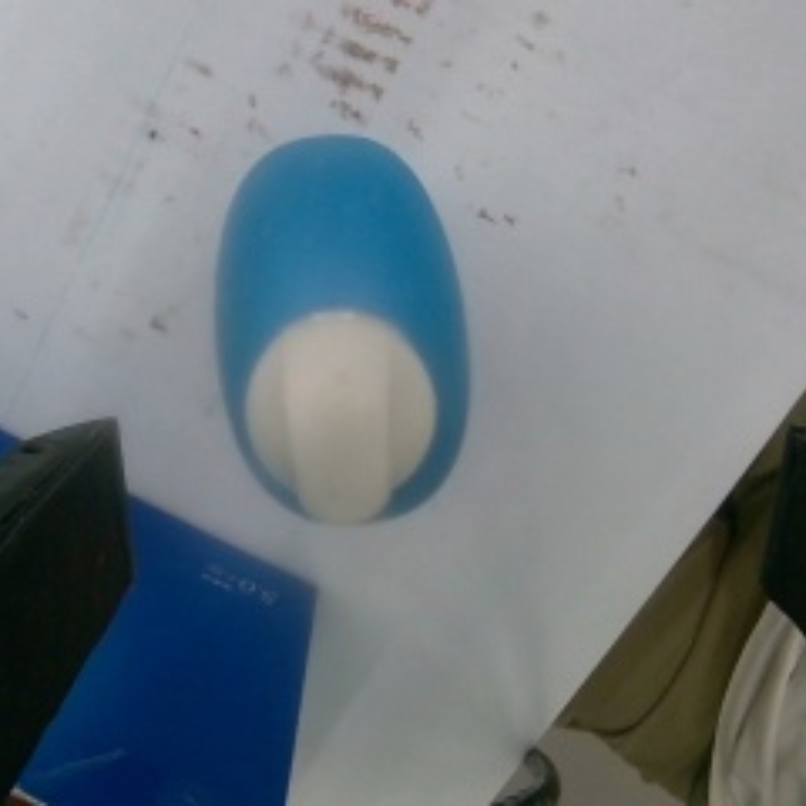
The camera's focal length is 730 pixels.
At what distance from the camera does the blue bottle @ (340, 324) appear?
12.5 cm
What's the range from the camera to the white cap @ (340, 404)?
11.8 cm
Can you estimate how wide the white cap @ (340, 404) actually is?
3.1 cm
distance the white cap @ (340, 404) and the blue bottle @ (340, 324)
1.6 cm
